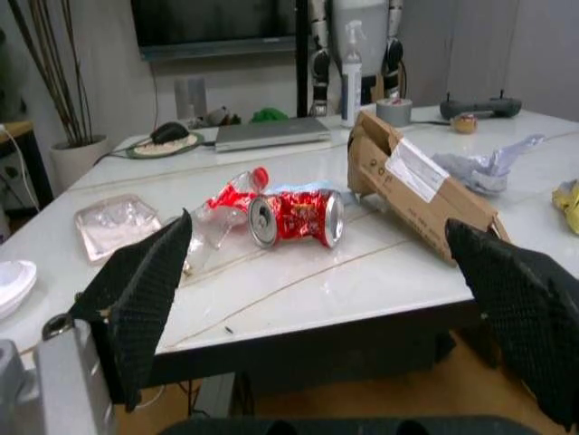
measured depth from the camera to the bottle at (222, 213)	0.421 m
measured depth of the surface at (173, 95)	2.472 m
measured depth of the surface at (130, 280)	0.077 m
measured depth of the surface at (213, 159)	0.717 m
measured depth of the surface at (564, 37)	1.062 m
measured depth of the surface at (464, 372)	1.198 m
